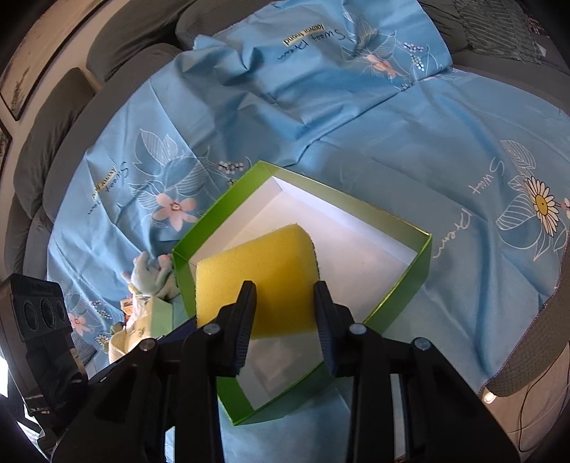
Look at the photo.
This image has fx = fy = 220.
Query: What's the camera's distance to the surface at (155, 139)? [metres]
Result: approximately 0.334 metres
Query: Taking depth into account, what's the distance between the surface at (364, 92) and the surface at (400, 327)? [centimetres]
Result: approximately 45.9 centimetres
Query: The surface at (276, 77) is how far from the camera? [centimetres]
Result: approximately 35.8 centimetres
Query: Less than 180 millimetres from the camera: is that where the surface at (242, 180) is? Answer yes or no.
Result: no
